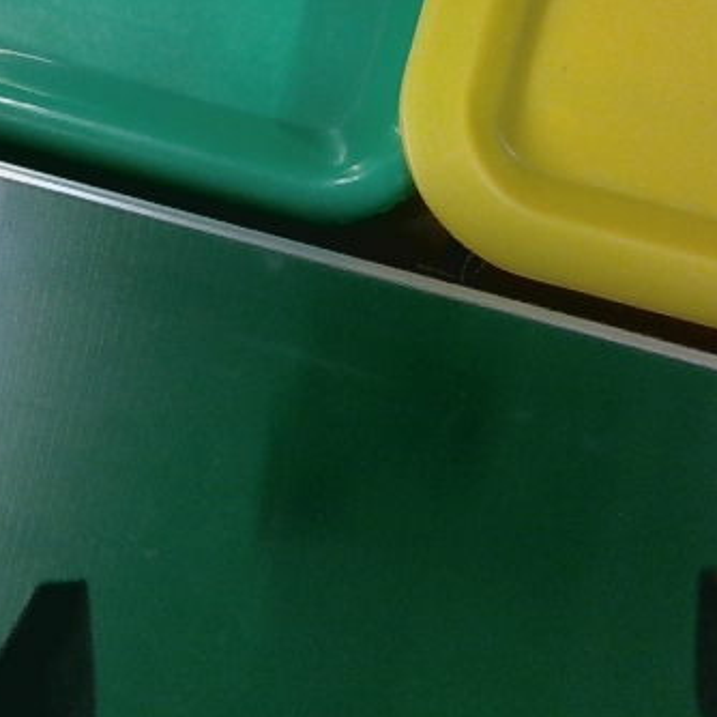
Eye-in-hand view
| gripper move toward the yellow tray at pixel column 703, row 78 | 8 cm right, 9 cm up and 9 cm forward |
